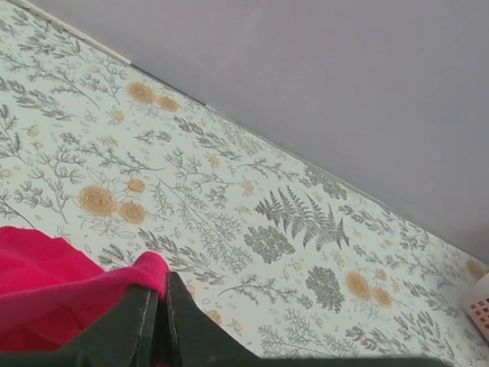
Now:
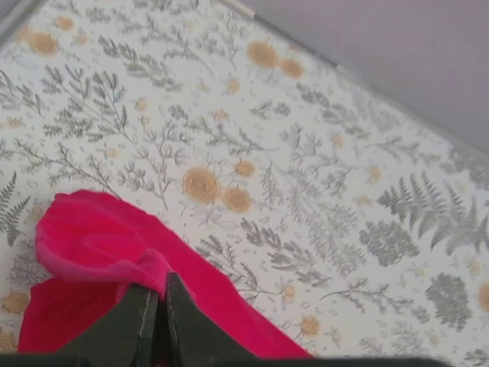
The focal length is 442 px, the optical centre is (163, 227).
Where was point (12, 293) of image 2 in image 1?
out of view
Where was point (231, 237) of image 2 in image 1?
[131, 245]
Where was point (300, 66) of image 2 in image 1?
[174, 103]
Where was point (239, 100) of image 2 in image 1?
[125, 129]
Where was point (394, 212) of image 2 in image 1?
[269, 218]
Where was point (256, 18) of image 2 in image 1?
[132, 65]
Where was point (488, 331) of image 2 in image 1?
[359, 311]
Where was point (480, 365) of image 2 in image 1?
[358, 339]
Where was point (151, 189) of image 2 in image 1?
[50, 205]
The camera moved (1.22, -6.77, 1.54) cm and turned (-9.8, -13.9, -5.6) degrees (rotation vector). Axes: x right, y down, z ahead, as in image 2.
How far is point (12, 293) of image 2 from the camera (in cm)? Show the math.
Same point in image 1: out of view, so can't triangulate
Depth ≈ 36.9 cm
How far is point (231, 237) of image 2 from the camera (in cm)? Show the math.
Same point in image 1: (131, 245)
Lens distortion: small
Without the rotation = (131, 245) rotated by (9.8, 13.9, 5.6) degrees = (241, 171)
Parallax in y = 171 − 237 = -66 px
Pixels from centre = 171 − 227 = -56 px
Depth = (focal length × move down − pixels from centre × move ahead) / parallax = (442 × (-6.77) − (-56) × 1.54) / (-66) = (-2992.34 − (-86.24)) / (-66) = -2906.1 / (-66) = 44.0 cm
